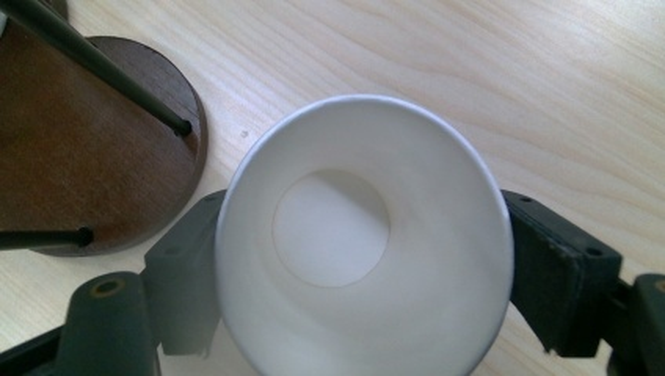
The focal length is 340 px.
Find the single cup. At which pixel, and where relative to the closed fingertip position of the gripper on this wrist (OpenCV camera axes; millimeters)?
(361, 235), offset (4, 15, 40)

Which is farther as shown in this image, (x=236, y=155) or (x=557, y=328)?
(x=236, y=155)

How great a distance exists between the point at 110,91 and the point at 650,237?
26.5 centimetres

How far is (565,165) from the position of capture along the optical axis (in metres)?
0.17

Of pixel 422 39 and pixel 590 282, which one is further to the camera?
pixel 422 39

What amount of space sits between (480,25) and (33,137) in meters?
0.23

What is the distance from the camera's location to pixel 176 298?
67 millimetres

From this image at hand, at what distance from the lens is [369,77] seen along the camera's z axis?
17.5 centimetres

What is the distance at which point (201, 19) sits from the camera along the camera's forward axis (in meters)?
0.18

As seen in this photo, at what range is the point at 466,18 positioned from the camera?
0.18 meters

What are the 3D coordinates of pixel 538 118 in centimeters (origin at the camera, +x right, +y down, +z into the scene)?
(10.4, -3.5, 17.1)

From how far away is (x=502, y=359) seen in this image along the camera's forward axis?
15.1cm

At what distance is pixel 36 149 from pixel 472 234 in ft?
0.61

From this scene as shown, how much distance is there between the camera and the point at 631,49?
6.98 inches

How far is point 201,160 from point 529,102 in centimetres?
16.5

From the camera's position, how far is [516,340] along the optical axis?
6.00 inches

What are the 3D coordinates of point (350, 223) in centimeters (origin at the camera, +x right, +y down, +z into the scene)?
(0.8, 1.6, 15.3)
